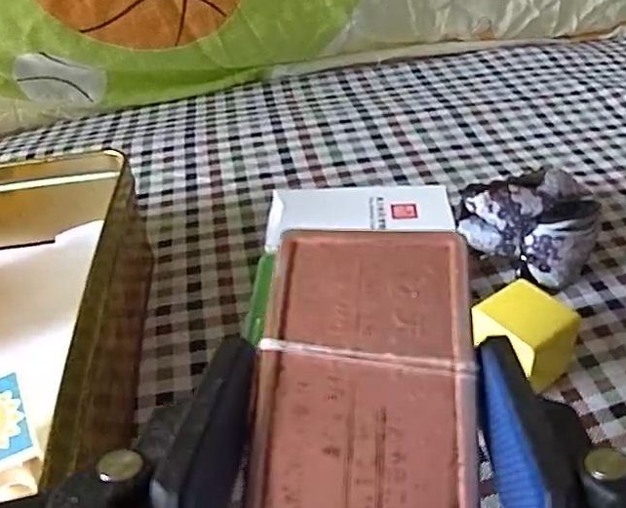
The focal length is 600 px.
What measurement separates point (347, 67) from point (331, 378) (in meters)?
0.359

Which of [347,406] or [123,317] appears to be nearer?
[347,406]

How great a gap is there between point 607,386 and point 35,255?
25.8 cm

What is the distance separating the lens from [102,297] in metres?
0.186

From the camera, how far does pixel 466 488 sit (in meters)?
0.097

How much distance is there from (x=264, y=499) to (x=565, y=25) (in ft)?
1.556

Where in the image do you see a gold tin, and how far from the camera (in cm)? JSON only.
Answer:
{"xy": [88, 303], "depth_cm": 17.5}

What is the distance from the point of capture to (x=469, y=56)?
0.444 meters

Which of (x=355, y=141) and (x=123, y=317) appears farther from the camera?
(x=355, y=141)

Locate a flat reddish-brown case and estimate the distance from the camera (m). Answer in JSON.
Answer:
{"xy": [368, 401], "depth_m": 0.108}

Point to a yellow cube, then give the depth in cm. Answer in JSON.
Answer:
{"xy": [528, 330], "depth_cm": 17.8}

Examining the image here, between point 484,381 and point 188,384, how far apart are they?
0.428 feet

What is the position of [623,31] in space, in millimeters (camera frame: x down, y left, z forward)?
(-199, -280, 460)

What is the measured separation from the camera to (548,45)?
447 mm

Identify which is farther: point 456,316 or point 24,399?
point 24,399

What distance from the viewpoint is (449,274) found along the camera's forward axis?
123 mm

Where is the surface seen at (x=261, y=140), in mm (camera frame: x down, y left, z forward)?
(-68, 32, 357)

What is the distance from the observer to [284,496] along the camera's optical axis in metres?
0.098

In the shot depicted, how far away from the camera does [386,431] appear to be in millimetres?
105

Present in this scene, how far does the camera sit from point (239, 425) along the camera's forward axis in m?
0.105
